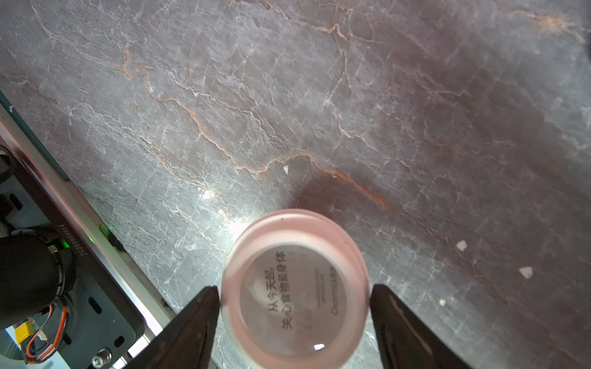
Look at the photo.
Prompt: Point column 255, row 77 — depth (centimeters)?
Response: Depth: 16.9 centimeters.

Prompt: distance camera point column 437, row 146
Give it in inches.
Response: It's about 6.2 inches away.

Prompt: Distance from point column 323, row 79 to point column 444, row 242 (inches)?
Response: Close to 5.9 inches.

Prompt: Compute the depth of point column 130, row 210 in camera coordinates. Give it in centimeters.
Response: Somewhere near 18.2 centimeters.

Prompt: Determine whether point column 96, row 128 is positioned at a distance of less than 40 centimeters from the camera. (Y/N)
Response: Y

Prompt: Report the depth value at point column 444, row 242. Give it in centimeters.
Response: It's 15.8 centimeters away.

